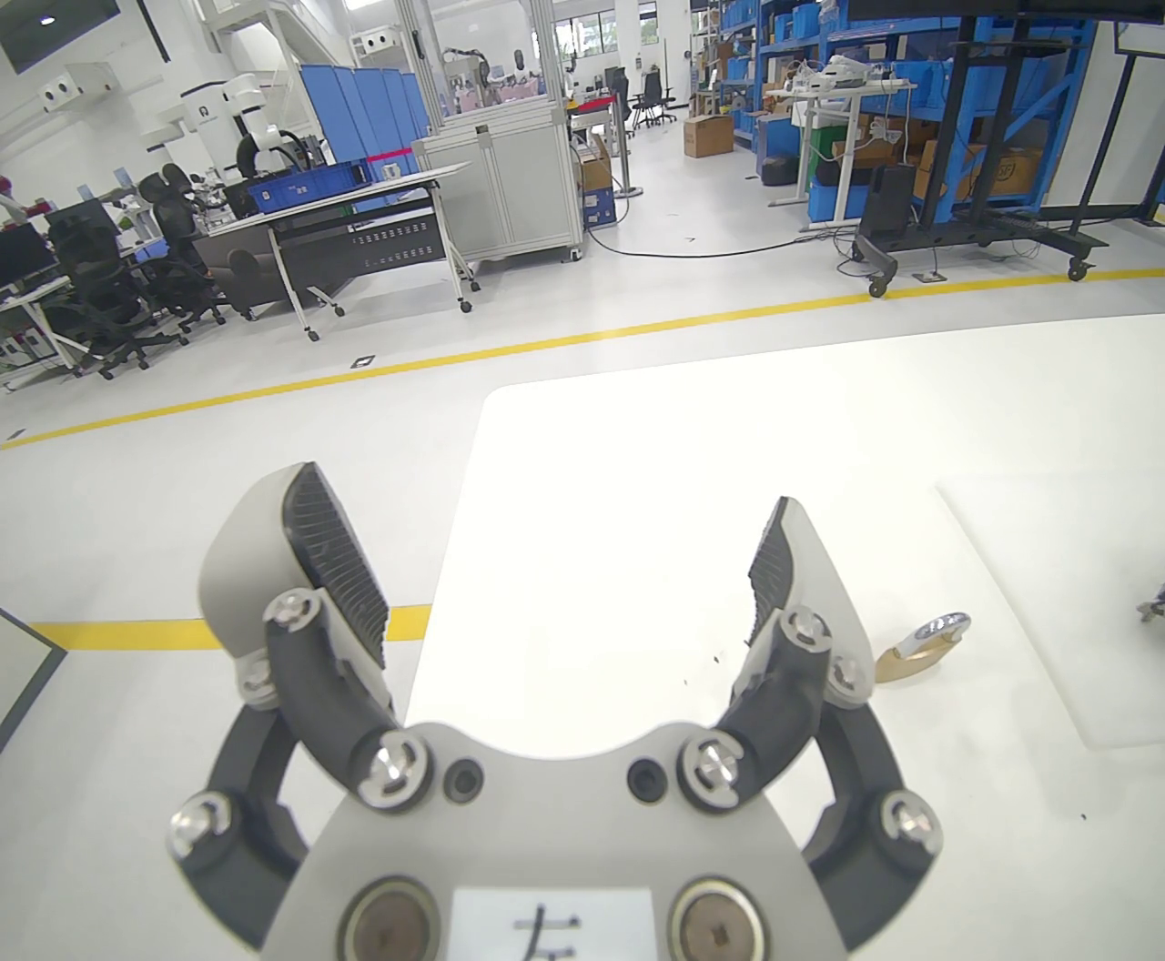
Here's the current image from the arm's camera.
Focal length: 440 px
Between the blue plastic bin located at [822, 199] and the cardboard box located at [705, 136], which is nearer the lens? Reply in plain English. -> Checking the cardboard box located at [705, 136] against the blue plastic bin located at [822, 199], the one with less depth is the blue plastic bin.
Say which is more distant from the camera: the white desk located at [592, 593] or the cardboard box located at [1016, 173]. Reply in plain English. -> Ranking the white desk located at [592, 593] and the cardboard box located at [1016, 173] by depth, the farther comes out as the cardboard box.
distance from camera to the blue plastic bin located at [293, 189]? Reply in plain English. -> In this image, the depth of the blue plastic bin located at [293, 189] is roughly 247.7 cm.
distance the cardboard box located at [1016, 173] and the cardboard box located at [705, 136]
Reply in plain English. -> The estimated distance from the cardboard box located at [705, 136] to the cardboard box located at [1016, 173] is 399.7 cm.
